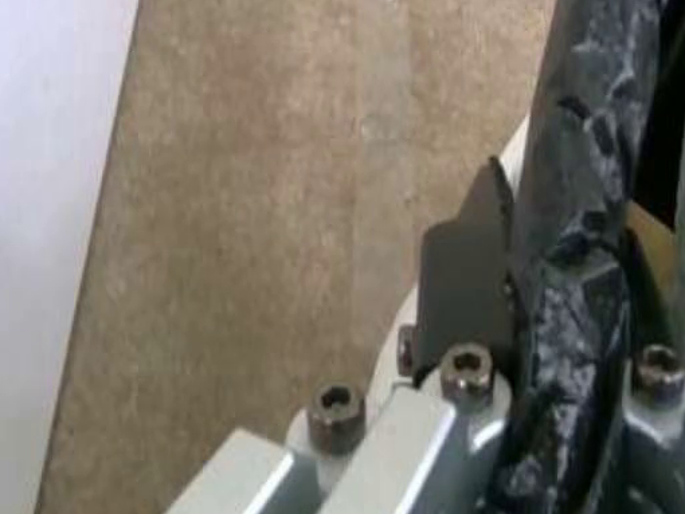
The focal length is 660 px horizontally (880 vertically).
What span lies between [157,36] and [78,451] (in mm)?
280

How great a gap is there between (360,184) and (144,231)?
169 mm

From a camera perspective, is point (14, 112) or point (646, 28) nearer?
point (646, 28)

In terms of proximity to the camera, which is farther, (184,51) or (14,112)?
(184,51)

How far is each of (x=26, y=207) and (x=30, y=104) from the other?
4.8 centimetres

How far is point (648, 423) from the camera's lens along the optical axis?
0.309 feet

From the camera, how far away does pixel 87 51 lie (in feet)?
1.683

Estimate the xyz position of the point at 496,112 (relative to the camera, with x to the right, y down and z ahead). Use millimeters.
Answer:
(135, -96, 561)

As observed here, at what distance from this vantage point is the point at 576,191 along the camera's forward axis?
10.3 cm

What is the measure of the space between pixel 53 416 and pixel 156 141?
17.9 centimetres

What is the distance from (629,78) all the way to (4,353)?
1.307 ft

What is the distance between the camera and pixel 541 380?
0.319ft

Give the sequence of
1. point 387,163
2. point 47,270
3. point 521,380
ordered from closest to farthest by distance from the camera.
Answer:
point 521,380, point 47,270, point 387,163

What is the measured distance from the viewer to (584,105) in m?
0.105

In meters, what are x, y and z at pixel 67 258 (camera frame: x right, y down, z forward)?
(-0.184, 0.000, 0.490)

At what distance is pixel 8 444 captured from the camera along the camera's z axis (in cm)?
42.4

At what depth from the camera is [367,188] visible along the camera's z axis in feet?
1.780

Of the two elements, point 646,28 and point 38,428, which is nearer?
point 646,28

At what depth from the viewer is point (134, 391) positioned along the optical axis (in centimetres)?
49.7

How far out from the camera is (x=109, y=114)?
55.2 centimetres

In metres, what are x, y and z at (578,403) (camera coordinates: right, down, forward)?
(0.036, 0.017, 0.096)

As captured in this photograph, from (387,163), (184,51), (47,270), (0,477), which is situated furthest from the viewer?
(184,51)

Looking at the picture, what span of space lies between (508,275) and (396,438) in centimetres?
3.3
